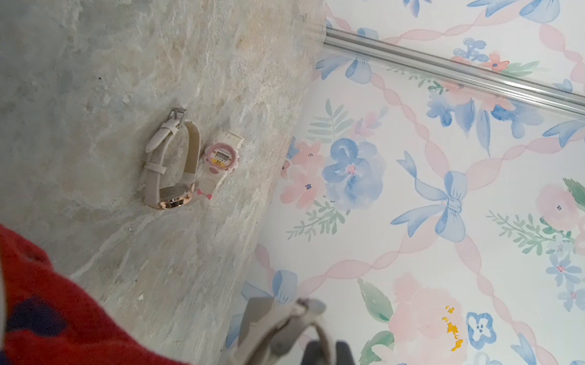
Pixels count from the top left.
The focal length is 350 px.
Let me know how far beyond the point at x=184, y=289 the point at x=415, y=145 sits along the viewing direction. Use inches. Leave out the unit. 13.2
Distance, the point at x=415, y=145 to the point at x=290, y=263 in inches? Leave out the unit. 13.9
Tell me how far it is between the point at x=68, y=169 and the point at x=250, y=55. Use inches. Leave out the unit. 9.4
Check if the point at x=68, y=169 is closer to camera than the point at x=290, y=263. yes
Is the point at x=250, y=55 in front of the point at x=378, y=191, as seen from the camera? yes
Range to the point at x=258, y=42 in inches? Leave out the unit. 15.7
